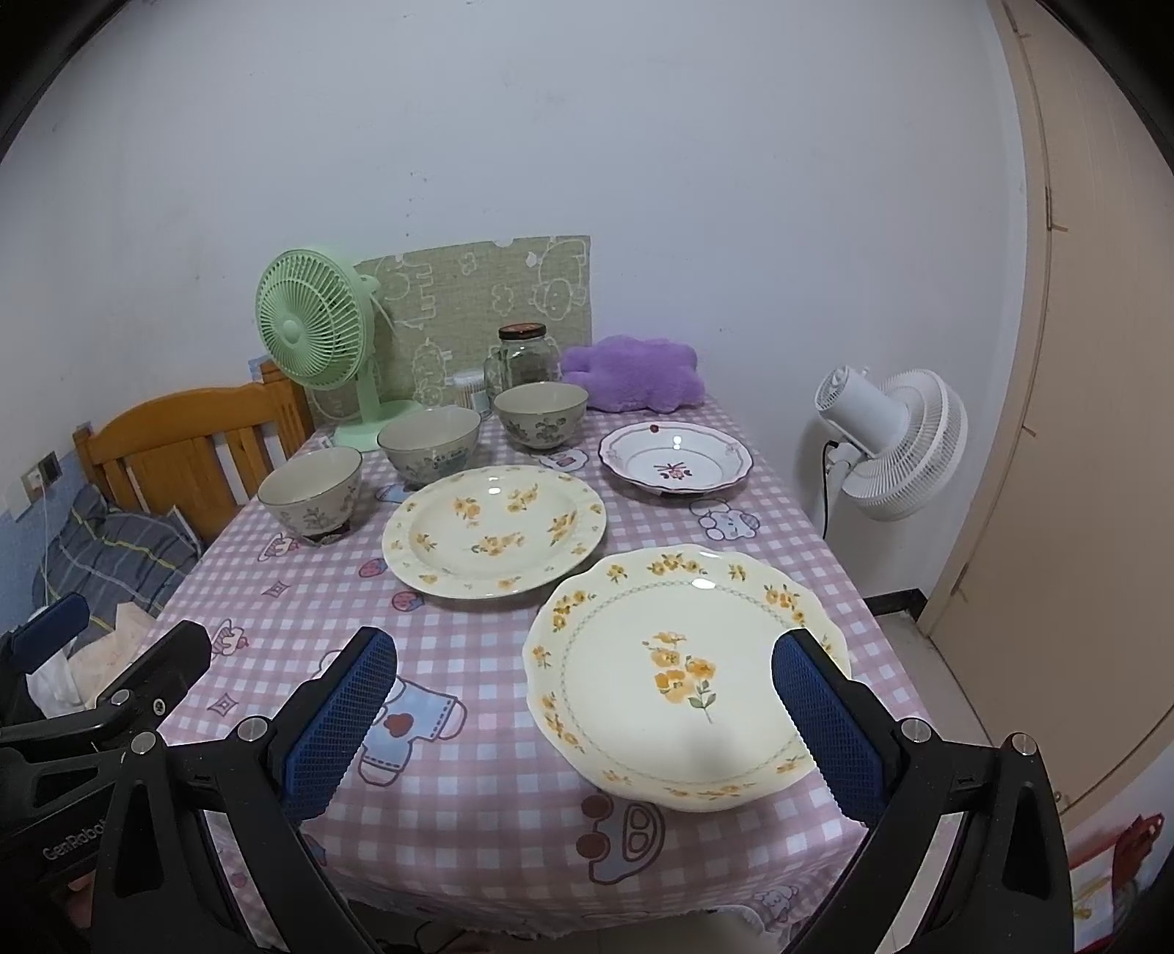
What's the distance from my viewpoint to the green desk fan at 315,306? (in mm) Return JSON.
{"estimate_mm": 463}
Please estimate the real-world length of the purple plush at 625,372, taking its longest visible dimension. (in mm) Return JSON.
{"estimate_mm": 215}
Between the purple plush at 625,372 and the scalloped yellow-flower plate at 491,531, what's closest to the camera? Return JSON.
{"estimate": "scalloped yellow-flower plate"}
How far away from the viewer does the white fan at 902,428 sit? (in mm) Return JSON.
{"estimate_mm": 604}
